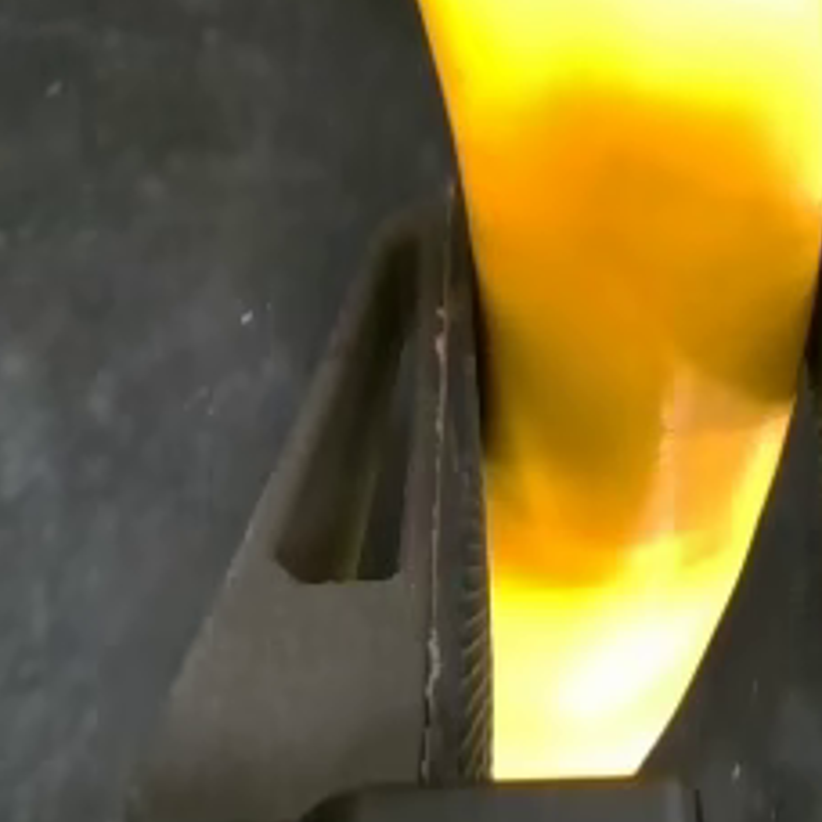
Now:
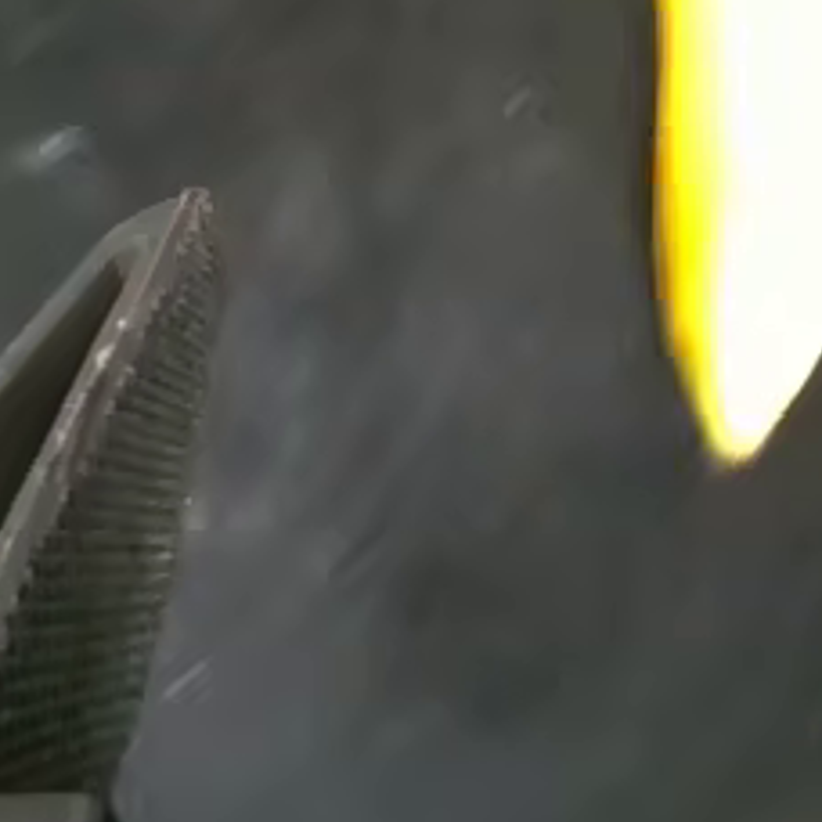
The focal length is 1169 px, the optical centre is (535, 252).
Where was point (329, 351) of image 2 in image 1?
[8, 563]
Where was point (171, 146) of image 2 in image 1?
out of view
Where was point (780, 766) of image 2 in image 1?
out of view
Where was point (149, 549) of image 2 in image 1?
on the gripper
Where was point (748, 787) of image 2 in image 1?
out of view
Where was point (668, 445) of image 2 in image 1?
hidden
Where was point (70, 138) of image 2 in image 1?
out of view
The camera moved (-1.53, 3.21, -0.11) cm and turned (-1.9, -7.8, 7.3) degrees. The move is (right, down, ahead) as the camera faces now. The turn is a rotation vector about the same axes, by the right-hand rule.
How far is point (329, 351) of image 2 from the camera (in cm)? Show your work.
Same point in image 1: (8, 563)
Lens distortion: small
Corrected for the turn = (8, 563) rotated by (1.9, 7.8, -7.3) degrees = (231, 559)
Shift in y = 559 − 351 = 208 px
Pixels from centre = 559 − 252 = 307 px
Depth = (focal length × move down − pixels from centre × move ahead) ÷ shift = (1169 × 3.21 − 307 × (-0.11)) ÷ 208 = (3752.49 − (-33.77)) ÷ 208 = 3786.26 ÷ 208 = 18.2 cm
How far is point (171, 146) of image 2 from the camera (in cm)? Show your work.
Same point in image 1: out of view, so can't triangulate
Depth by eye ≈ 17.0 cm
